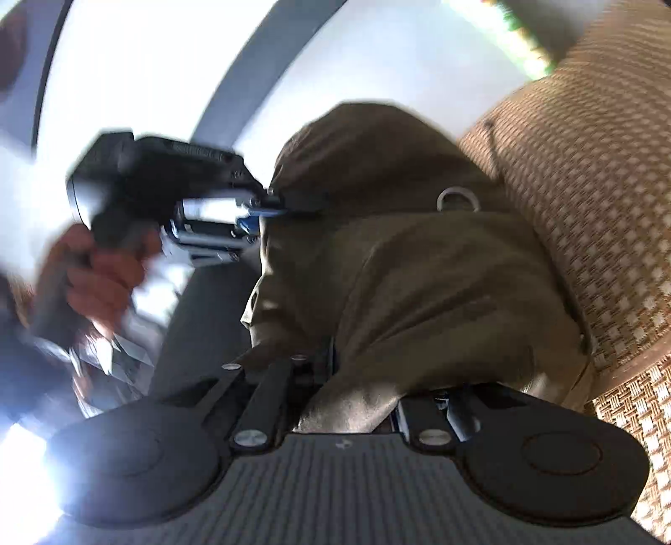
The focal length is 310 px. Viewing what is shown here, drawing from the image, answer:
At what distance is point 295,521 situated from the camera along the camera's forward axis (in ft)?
0.130

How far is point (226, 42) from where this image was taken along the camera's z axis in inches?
17.34

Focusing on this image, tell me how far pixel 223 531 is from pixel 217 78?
71.1 centimetres

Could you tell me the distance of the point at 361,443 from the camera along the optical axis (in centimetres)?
5.9

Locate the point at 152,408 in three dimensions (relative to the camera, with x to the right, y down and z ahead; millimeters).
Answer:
(-48, 29, 63)

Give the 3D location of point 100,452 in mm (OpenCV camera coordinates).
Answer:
(-51, 35, 44)

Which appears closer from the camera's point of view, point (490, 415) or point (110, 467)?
point (110, 467)

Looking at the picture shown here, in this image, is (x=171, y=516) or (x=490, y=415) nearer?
(x=171, y=516)

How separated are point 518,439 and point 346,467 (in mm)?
37

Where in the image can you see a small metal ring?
(456, 200)

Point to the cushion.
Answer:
(587,188)

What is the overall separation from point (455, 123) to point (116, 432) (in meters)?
0.601

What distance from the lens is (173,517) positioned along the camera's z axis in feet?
0.119

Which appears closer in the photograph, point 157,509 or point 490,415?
point 157,509

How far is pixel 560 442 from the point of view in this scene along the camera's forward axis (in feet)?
0.164

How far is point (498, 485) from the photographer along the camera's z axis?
4.4 centimetres

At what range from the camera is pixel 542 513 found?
35 millimetres

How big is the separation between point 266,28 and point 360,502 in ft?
2.118

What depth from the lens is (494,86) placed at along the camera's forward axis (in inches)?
16.23
